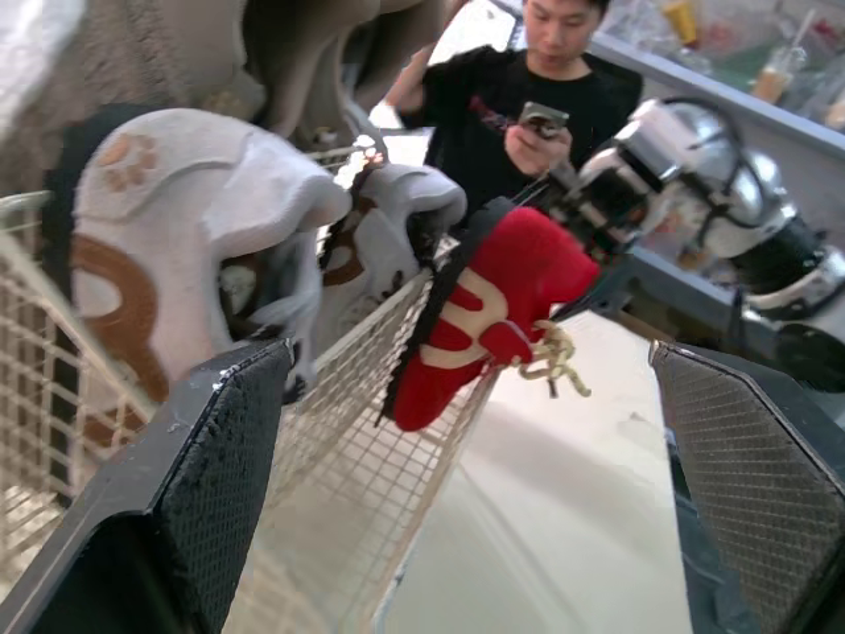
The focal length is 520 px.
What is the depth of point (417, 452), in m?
0.387
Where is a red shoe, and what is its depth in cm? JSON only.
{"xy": [518, 264], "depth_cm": 26.4}
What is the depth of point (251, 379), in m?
0.081
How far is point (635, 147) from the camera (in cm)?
33.4
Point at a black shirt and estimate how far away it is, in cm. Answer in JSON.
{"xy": [479, 91], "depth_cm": 95.7}
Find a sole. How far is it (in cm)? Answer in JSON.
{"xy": [489, 217], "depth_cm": 27.2}
